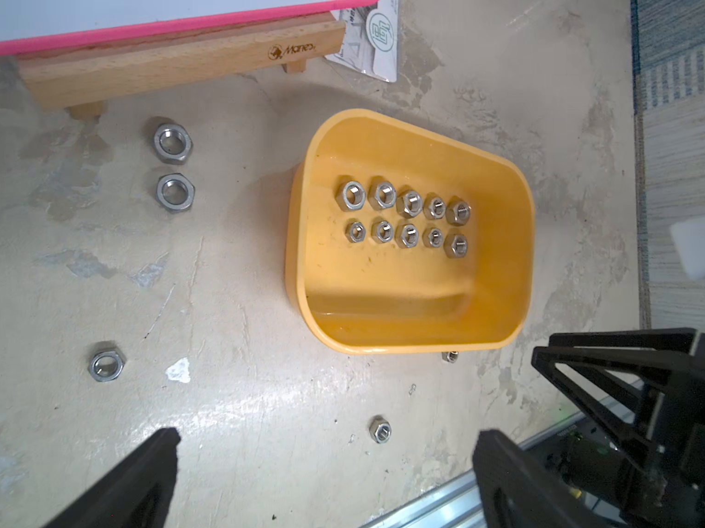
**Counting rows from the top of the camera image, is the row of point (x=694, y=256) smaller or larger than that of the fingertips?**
Smaller

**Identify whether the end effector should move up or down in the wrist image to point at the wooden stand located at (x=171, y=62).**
up

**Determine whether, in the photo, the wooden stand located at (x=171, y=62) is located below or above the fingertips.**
Above

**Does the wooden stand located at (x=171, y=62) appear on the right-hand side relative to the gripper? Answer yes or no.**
No

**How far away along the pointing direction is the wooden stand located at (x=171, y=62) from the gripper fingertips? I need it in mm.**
141

